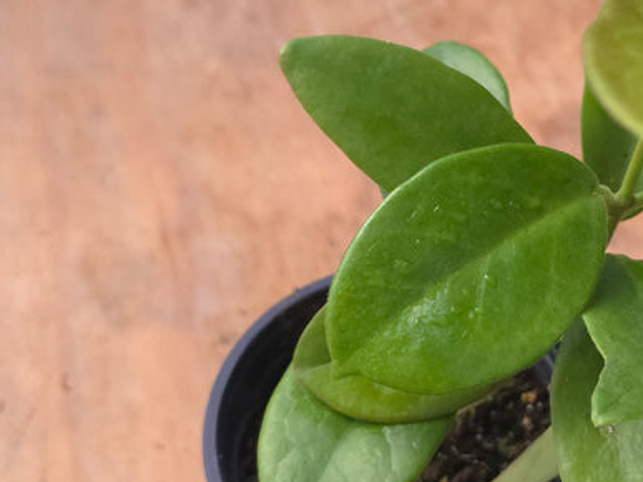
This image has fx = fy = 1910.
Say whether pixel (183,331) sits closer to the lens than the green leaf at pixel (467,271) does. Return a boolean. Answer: false
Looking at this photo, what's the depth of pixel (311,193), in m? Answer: 0.54
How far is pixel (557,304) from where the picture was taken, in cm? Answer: 36
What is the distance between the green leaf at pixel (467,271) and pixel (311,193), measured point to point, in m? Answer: 0.20
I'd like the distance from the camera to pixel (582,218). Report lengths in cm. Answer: 36
